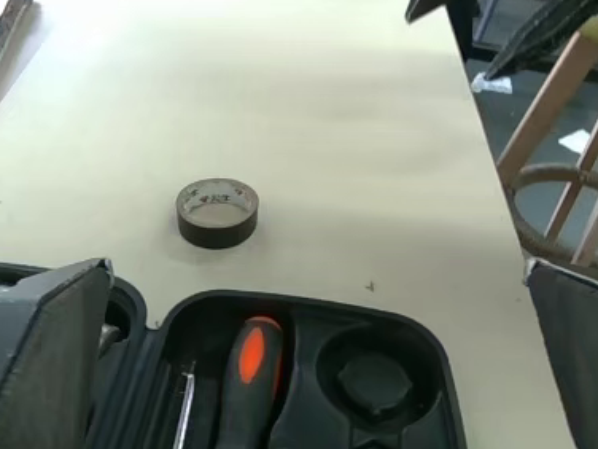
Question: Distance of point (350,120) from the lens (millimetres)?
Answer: Looking through the camera, point (350,120) is about 469 millimetres away.

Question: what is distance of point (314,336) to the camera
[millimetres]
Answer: The z-distance from the camera to point (314,336) is 292 millimetres.

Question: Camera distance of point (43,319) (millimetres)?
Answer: From the lens, point (43,319) is about 73 millimetres away.

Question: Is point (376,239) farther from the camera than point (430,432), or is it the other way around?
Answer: Of point (376,239) and point (430,432), the camera is farther from point (376,239).

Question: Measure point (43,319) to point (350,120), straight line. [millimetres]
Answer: The actual distance between point (43,319) and point (350,120) is close to 411 millimetres.

